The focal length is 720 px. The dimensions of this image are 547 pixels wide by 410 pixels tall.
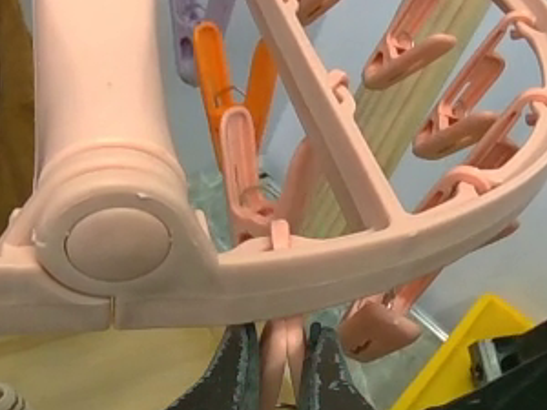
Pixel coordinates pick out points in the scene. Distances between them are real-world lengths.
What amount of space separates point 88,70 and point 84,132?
0.55 inches

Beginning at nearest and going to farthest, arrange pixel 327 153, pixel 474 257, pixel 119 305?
pixel 119 305 → pixel 327 153 → pixel 474 257

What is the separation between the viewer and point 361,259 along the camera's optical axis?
0.430 ft

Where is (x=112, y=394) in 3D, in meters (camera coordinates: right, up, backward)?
(-0.133, -0.156, -0.588)

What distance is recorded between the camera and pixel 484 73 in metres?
0.21

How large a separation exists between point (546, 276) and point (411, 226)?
698 millimetres

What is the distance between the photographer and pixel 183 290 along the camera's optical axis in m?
0.12

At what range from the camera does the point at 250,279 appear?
12.1cm

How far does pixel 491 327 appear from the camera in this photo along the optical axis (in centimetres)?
79.3

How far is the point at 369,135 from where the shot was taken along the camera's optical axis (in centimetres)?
48.2

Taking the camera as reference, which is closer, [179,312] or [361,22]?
[179,312]

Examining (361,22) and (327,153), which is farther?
(361,22)

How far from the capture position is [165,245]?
11.0 cm

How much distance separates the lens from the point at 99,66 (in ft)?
0.41

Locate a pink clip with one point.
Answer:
(276, 407)

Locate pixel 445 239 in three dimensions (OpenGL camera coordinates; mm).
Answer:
(35, -7, -141)

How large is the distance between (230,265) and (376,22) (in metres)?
0.75
